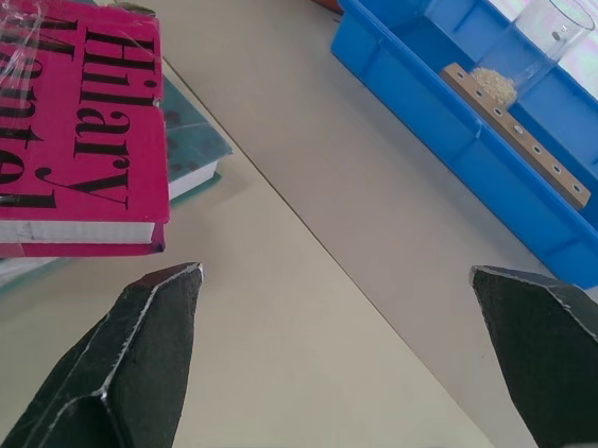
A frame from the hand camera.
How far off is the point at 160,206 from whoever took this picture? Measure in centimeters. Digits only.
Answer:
18.9
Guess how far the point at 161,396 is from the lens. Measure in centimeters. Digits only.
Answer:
7.3
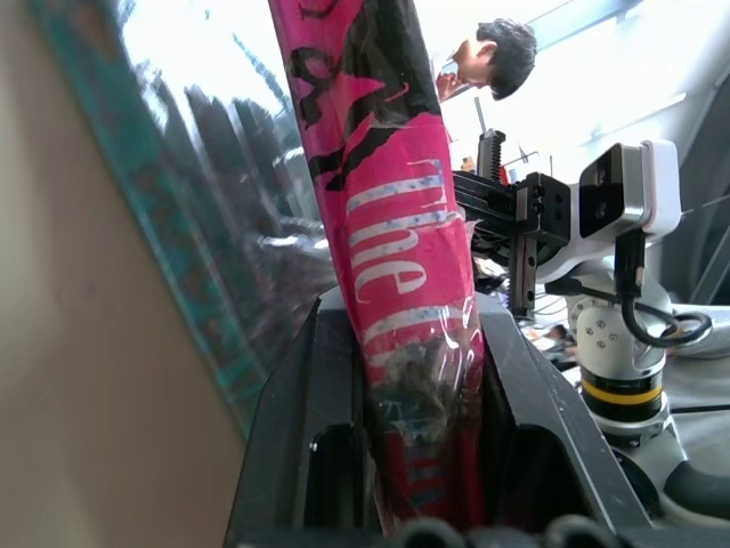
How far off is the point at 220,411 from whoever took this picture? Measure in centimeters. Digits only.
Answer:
14.4
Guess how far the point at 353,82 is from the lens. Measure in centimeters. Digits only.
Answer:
6.1
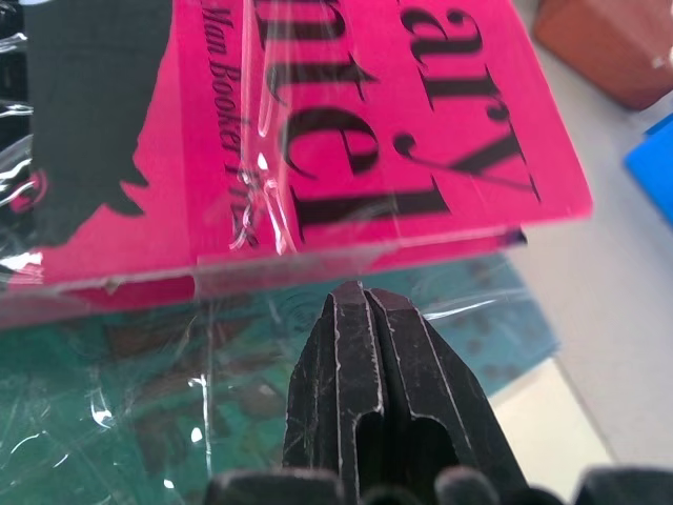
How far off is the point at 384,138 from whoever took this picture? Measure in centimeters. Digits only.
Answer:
12.0
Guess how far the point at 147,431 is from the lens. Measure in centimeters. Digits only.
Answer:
11.3
